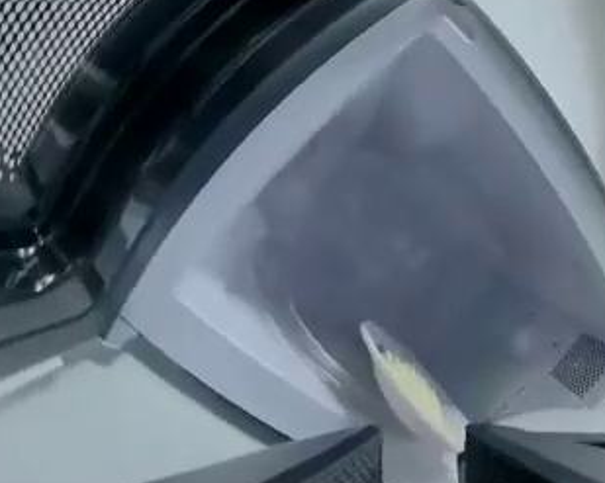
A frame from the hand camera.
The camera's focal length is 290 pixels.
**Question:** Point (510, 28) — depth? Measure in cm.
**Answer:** The camera sees point (510, 28) at a depth of 106.3 centimetres.

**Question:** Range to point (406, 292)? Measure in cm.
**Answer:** In this image, the depth of point (406, 292) is roughly 38.2 centimetres.

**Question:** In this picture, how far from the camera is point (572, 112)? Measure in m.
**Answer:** From the lens, point (572, 112) is about 1.337 metres away.

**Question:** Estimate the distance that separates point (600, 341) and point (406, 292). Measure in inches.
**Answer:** Point (600, 341) and point (406, 292) sit about 9.9 inches from each other.

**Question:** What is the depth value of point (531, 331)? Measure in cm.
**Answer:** Measured from the camera, point (531, 331) is 24.2 centimetres away.

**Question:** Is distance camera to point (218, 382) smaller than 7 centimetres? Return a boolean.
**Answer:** False

